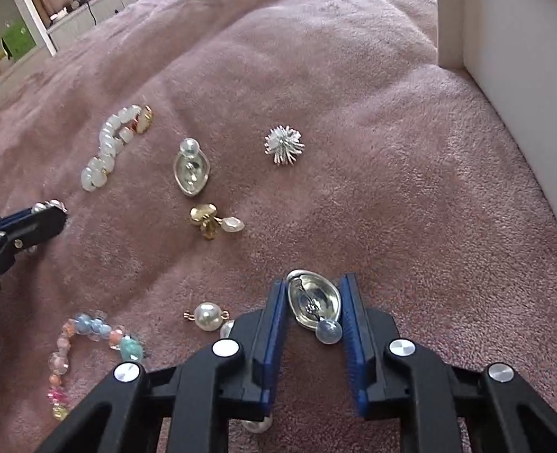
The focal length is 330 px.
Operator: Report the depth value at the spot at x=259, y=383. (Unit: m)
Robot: 0.075 m
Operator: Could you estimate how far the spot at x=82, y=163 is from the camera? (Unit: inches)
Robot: 7.9 in
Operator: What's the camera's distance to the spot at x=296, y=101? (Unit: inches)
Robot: 6.9 in
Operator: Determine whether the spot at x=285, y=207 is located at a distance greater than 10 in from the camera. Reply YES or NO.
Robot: NO
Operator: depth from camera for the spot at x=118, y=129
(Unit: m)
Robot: 0.210 m
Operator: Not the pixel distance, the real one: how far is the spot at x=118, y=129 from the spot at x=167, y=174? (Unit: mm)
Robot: 78 mm
